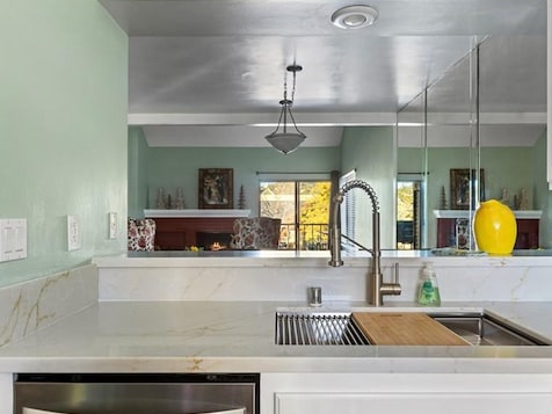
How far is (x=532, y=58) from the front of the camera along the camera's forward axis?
202cm

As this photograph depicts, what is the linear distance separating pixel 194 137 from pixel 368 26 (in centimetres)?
639

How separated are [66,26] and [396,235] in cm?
371

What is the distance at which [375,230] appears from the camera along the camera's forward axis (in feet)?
5.01

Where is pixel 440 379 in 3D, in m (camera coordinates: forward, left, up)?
(1.02, -0.37, -0.39)

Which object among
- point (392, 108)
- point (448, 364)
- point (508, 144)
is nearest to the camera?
point (448, 364)

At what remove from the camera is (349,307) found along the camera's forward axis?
4.99 feet

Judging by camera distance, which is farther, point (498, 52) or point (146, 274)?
point (498, 52)

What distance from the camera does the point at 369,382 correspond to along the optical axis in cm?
102

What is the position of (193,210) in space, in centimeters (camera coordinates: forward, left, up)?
(780, 145, -6)

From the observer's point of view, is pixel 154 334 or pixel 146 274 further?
pixel 146 274

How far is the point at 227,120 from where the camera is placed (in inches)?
212

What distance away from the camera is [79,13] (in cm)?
145

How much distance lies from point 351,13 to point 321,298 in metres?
1.03

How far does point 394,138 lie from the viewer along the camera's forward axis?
5031mm

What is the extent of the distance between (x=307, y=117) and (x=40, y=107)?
437 centimetres

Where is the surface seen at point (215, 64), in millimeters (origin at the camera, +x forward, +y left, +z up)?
(3408, 466, 1094)

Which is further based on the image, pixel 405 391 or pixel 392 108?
pixel 392 108

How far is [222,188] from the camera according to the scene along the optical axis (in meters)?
7.98

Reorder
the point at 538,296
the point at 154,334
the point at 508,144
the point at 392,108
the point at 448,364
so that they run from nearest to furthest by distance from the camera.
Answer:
the point at 448,364 → the point at 154,334 → the point at 538,296 → the point at 508,144 → the point at 392,108

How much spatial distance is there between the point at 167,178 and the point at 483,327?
23.1ft

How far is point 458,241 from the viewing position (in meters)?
2.74

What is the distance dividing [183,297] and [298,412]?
0.72 meters
